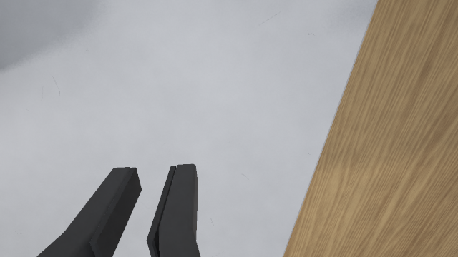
Operator: how much to nudge the hand left or right for the spot at (305, 44)
Robot: 77 mm right
Operator: What is the fingertip distance to the spot at (222, 127)?
Robot: 104 mm
Operator: how far do I still have to push forward to be even with the spot at (305, 44)
Robot: 99 mm
Operator: Robot, is the spot at (179, 152) under 50 mm from your finger tips? Write 1 for yes and 0 for no.
Robot: 0
